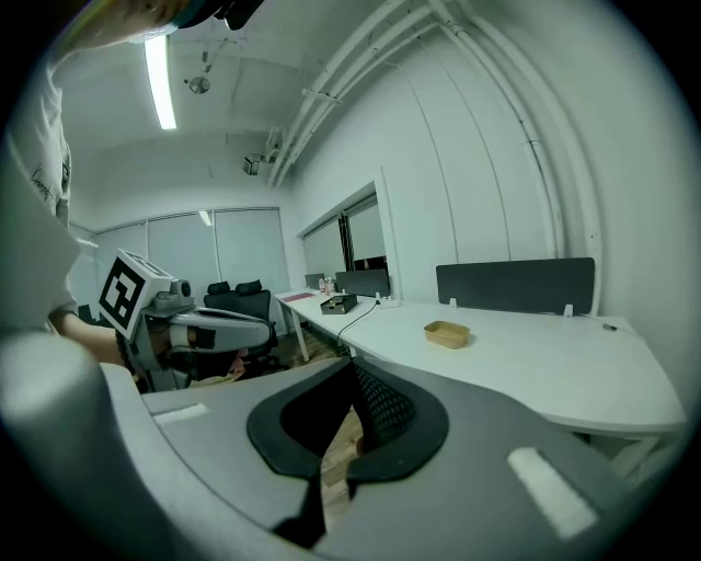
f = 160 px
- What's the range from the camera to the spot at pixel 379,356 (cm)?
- About 58.9 centimeters
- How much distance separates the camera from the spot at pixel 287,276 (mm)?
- About 2964 millimeters
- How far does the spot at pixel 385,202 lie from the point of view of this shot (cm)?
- About 126.2 centimeters
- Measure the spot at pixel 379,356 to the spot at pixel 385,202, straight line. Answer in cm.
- About 114.6 centimeters
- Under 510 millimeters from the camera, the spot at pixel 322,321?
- No
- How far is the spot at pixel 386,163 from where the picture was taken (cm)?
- About 119.7 centimeters
